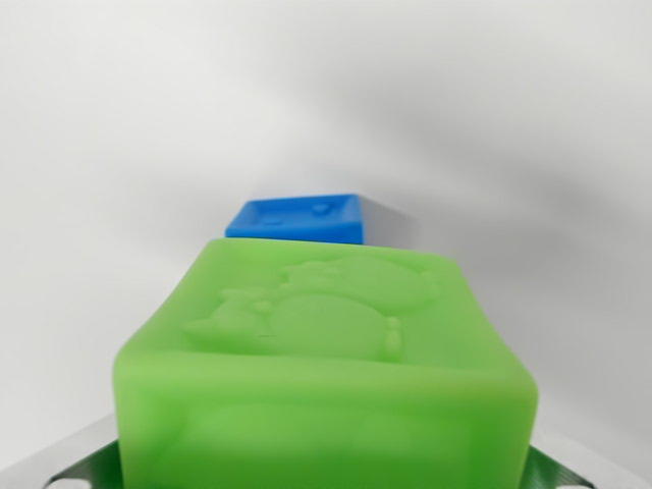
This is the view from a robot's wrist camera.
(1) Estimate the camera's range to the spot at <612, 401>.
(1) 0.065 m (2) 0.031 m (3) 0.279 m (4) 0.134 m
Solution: 3
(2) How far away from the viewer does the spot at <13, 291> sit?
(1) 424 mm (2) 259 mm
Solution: 2
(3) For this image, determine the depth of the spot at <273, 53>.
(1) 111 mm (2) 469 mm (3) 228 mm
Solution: 3
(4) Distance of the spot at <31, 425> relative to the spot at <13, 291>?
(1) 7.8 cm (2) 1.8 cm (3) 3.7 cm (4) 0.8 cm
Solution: 1
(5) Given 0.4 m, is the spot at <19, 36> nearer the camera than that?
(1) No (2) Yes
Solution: 2
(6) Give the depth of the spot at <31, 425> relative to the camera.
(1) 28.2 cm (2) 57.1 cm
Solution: 1
